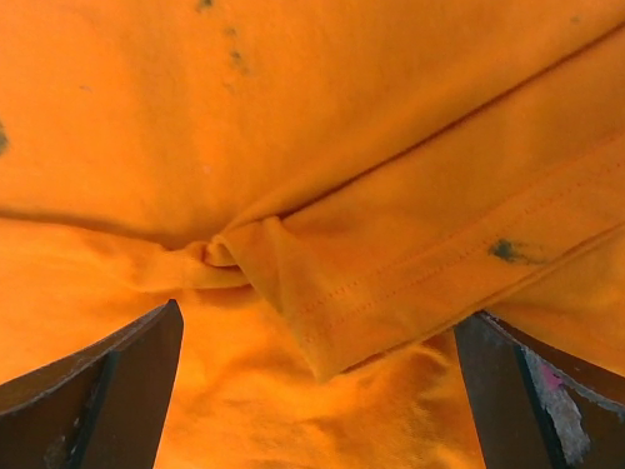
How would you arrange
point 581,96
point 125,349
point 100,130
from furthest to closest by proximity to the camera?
1. point 100,130
2. point 581,96
3. point 125,349

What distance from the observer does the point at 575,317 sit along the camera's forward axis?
0.14 meters

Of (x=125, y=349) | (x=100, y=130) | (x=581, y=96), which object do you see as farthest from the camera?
(x=100, y=130)

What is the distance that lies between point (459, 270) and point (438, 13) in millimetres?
73

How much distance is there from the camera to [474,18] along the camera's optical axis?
0.13 metres

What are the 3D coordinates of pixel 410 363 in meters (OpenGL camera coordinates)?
(0.032, -0.043, -0.159)

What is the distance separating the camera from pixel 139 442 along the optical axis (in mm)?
116

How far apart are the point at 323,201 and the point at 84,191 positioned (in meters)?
0.09

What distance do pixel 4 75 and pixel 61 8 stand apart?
0.04m

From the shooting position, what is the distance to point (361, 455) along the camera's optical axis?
0.557 ft

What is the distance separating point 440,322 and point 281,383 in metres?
0.06

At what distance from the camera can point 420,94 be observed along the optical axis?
0.459ft

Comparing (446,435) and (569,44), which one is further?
(446,435)

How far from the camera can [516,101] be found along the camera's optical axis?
135mm

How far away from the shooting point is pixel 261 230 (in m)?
0.16

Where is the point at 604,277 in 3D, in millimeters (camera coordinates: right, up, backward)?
(85, -12, -140)

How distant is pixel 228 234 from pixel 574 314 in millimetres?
110

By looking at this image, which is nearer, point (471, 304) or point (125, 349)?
point (125, 349)

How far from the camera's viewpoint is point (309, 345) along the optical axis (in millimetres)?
153

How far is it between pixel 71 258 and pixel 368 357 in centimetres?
12.1

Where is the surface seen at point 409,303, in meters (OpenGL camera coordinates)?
(0.030, -0.021, -0.148)

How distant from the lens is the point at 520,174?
0.14 meters
